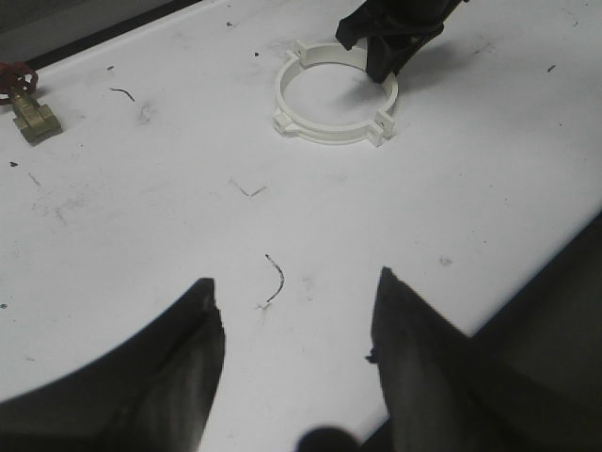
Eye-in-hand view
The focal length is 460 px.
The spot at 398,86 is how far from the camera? It's about 504 mm away.
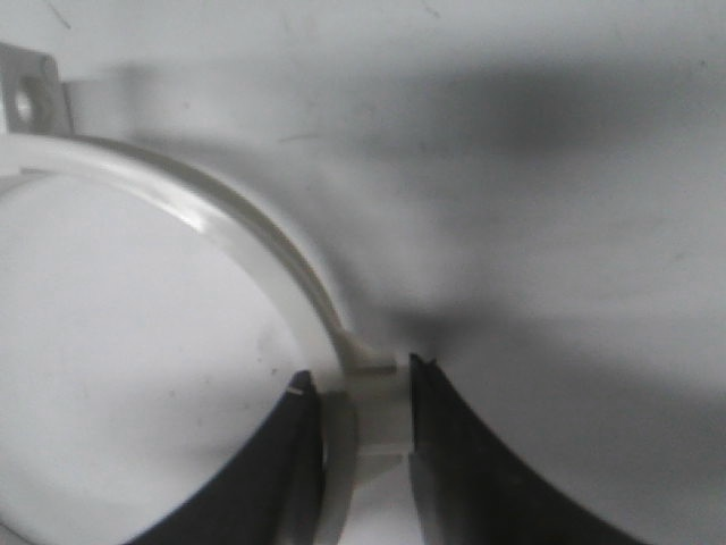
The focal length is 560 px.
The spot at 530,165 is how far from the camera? It's about 134 mm away.
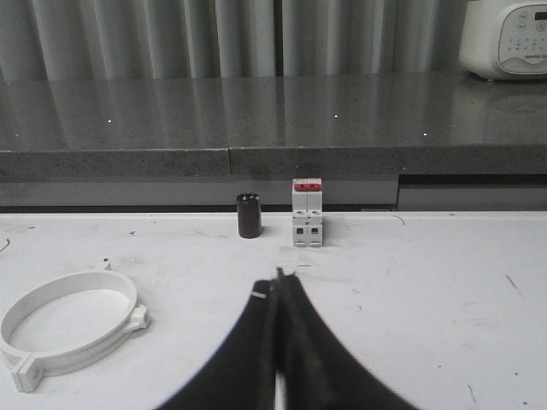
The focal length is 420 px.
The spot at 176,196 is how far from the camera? It's about 610 mm away.
